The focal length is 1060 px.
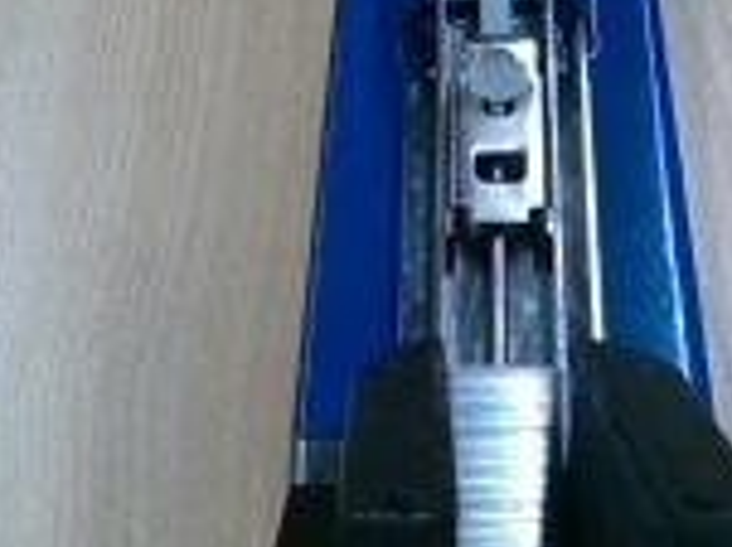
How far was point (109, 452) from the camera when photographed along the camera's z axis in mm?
156

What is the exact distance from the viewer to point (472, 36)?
0.453 feet

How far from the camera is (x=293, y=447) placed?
14.1cm

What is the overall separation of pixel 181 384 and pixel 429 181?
0.050 m

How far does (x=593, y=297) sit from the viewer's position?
13.1cm

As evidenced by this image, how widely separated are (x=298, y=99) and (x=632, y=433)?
10.5cm

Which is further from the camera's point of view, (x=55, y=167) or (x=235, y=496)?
(x=55, y=167)

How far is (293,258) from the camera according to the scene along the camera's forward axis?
16.3cm

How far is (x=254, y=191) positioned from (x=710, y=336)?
7.3 centimetres

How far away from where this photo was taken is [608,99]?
151mm

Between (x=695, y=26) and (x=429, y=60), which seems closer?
(x=429, y=60)

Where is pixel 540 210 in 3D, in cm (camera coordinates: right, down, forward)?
(2.1, -0.7, 12.7)

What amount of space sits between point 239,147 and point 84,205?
2.6 centimetres

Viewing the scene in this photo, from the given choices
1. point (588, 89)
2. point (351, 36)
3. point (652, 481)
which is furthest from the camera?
point (351, 36)

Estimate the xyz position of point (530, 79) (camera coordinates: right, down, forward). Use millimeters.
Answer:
(21, -24, 133)

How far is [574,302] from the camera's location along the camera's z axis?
12.8cm

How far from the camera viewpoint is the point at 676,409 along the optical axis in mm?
86

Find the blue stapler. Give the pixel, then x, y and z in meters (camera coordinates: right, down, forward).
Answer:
(496, 196), at (0.016, -0.009, 0.128)
